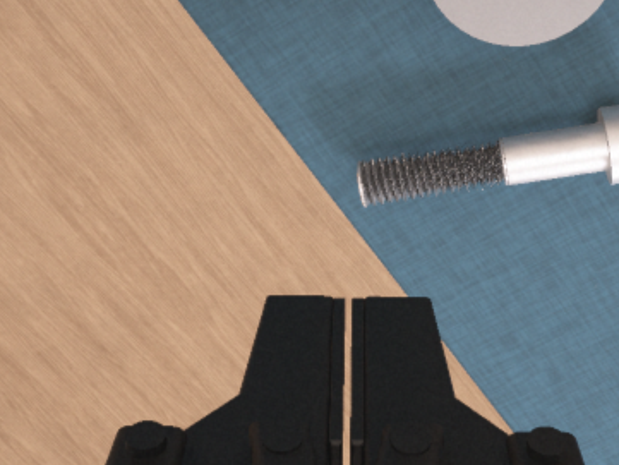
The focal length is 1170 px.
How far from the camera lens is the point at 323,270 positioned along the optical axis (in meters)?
1.44

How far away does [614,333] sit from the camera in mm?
533

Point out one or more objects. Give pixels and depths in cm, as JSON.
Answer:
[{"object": "bolt", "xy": [516, 160], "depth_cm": 45.7}]

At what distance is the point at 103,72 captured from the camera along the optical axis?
51.30 inches

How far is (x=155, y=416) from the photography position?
1.58 meters

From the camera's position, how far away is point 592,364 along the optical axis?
0.54 meters
